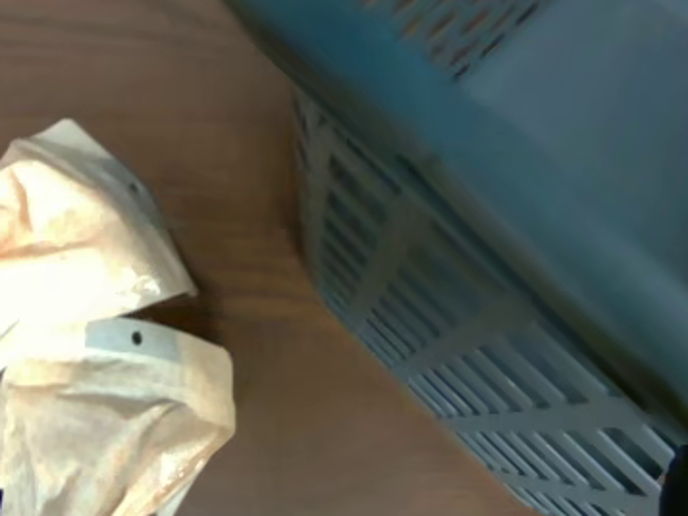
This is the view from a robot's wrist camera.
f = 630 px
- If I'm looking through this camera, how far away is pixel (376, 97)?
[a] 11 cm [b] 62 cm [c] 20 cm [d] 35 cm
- a
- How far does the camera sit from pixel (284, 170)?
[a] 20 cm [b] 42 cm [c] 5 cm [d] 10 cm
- b
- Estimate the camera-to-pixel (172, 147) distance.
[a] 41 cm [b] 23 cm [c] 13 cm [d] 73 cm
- a
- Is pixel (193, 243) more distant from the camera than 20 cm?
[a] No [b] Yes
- b
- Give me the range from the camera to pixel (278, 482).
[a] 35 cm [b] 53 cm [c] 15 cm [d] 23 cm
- a
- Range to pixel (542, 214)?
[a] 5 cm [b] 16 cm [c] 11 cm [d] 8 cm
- c
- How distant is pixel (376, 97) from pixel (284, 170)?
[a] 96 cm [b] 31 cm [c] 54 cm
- b
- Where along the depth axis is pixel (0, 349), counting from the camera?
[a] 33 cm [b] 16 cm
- a
